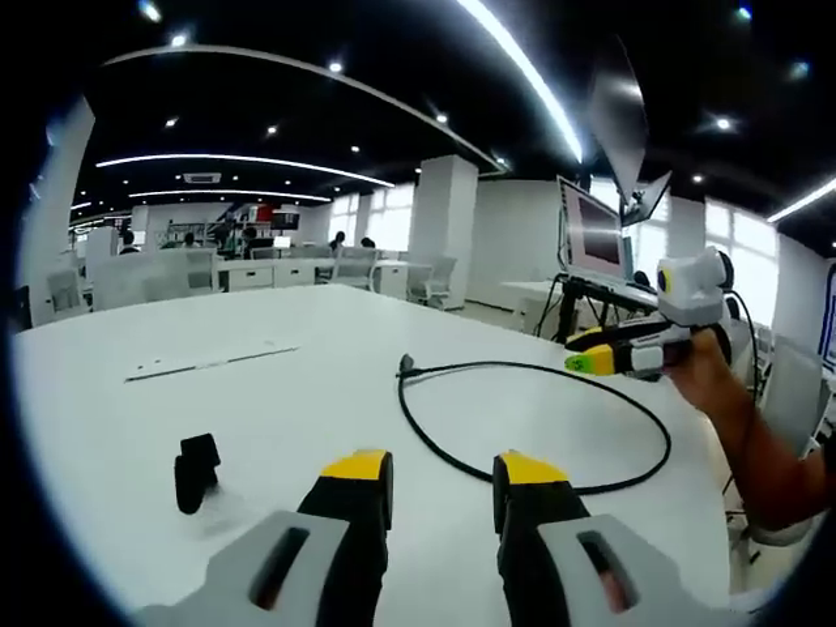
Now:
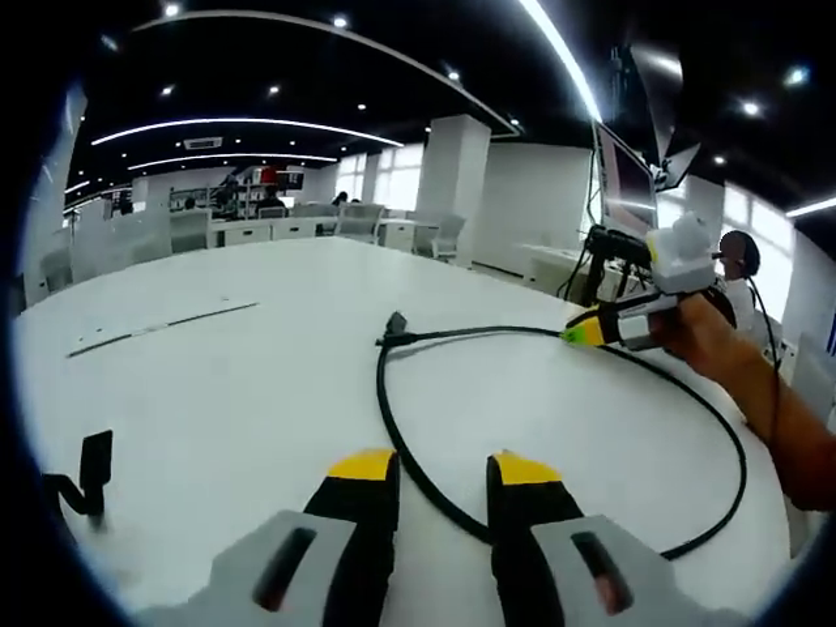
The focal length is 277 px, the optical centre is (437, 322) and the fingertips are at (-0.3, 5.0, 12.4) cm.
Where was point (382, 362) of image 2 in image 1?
[400, 389]
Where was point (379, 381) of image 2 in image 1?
[404, 399]
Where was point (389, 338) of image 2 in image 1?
[404, 373]
